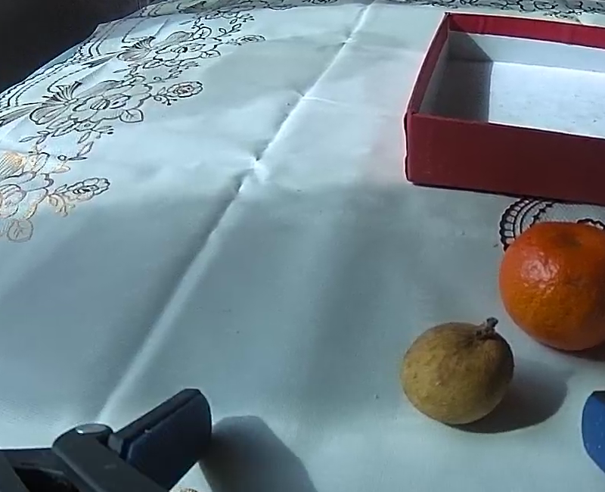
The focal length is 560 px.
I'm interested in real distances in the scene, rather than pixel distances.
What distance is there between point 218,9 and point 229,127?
282mm

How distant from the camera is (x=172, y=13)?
23.12 inches

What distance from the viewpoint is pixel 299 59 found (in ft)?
1.296

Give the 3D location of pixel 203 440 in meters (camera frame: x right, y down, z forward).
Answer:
(-0.027, 0.049, 0.138)

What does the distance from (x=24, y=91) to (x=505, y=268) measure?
1.393 ft

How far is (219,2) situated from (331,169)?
1.301 ft

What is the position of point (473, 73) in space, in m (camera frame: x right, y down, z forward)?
(0.109, -0.115, 0.347)

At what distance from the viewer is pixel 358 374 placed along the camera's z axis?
168 mm

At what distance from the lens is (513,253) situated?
6.58 inches

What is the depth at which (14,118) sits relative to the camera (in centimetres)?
37.4

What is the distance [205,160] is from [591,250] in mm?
195

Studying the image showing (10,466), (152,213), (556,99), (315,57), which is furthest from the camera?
(315,57)

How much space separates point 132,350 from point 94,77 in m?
0.311

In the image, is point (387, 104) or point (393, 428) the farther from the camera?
point (387, 104)

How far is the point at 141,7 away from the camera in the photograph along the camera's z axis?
26.47 inches

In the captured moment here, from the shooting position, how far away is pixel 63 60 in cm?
48.6

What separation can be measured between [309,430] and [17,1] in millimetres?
767

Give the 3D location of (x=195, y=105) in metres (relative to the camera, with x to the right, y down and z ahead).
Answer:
(-0.069, -0.087, 0.343)

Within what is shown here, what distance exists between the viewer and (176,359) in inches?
7.11

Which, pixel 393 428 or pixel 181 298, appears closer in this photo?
pixel 393 428

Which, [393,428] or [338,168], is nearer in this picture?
[393,428]

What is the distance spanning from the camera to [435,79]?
0.318 m

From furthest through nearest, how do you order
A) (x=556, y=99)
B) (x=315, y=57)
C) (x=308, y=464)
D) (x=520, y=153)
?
(x=315, y=57)
(x=556, y=99)
(x=520, y=153)
(x=308, y=464)
